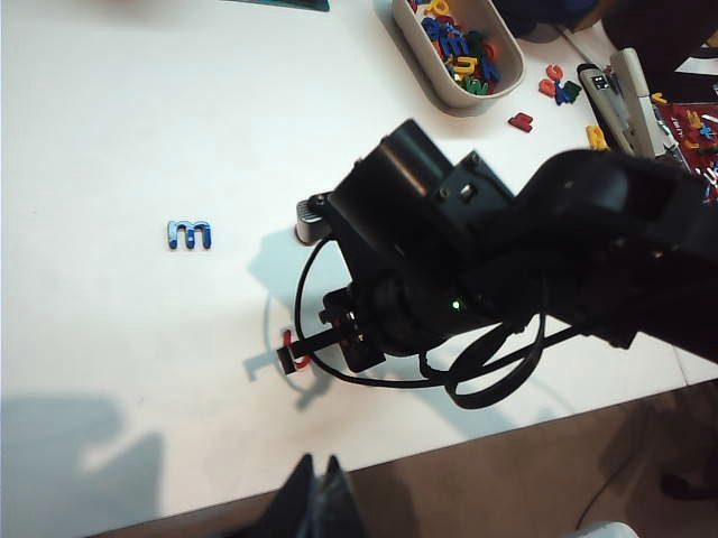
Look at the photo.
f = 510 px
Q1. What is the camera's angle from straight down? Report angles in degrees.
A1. roughly 29 deg

